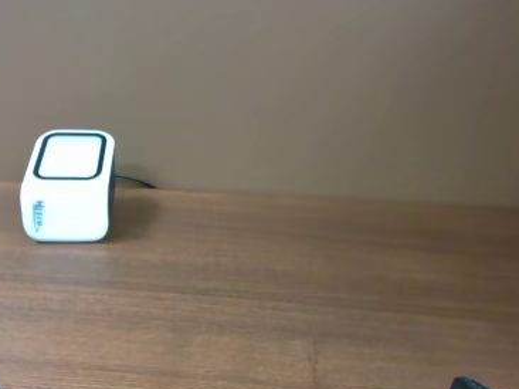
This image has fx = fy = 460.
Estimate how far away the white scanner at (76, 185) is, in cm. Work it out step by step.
True size ≈ 9.1 cm
Edges: (23, 183), (112, 187)
Size in pixels = √((112 - 23)² + (187 - 183)²) = 89 px
Distance from the camera = focal length × true size / size in pixels = 460 × 9.1 / 89 = 47.0 cm
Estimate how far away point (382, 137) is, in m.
0.594
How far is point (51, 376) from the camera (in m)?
0.327
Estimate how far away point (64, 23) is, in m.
0.541
